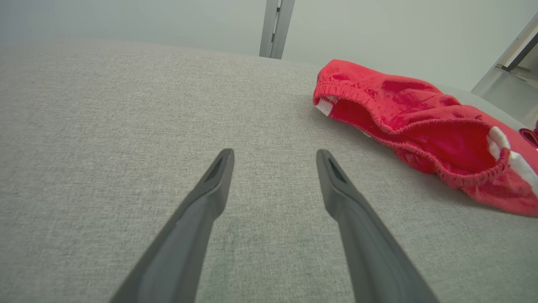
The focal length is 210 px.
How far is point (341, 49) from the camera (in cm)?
69.3
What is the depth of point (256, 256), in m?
0.130
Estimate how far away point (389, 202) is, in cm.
17.8
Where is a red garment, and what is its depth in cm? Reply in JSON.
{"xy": [445, 138], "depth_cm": 18.8}
